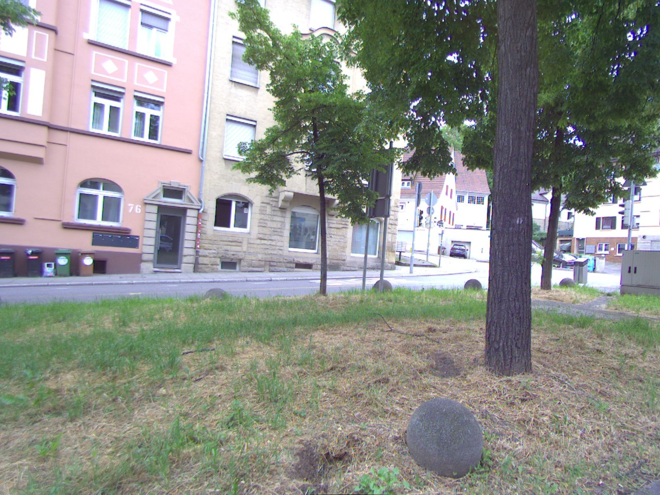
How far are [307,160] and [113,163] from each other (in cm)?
1080

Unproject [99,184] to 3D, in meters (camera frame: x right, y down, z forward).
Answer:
(-8.65, -2.28, 15.84)

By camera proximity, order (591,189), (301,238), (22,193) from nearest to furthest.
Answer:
1. (591,189)
2. (22,193)
3. (301,238)

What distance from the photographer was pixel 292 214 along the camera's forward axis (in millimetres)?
19758

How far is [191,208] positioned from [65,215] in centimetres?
424

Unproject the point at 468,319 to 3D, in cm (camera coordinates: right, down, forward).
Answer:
(207, 104, 593)

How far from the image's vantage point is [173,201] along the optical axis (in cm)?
1656

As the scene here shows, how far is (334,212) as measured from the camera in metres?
8.81

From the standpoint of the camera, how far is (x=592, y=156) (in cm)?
963

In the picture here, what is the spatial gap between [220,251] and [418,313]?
12.7 m

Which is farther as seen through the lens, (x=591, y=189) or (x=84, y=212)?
(x=84, y=212)

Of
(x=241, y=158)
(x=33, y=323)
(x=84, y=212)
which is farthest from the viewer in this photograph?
(x=84, y=212)

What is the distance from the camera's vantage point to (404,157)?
236 inches

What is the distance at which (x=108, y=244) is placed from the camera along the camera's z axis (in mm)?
15736

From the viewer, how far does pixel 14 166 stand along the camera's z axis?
14460 mm

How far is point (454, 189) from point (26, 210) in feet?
188

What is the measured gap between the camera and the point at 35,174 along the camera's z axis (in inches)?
579

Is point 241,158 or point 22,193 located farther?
point 22,193

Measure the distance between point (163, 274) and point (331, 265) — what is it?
25.5 feet

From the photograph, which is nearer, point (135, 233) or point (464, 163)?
point (464, 163)

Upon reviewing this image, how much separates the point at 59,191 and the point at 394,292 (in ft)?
42.8

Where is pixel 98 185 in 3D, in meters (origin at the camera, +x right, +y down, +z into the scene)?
(-8.65, -2.22, 15.78)

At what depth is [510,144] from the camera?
3.89 metres
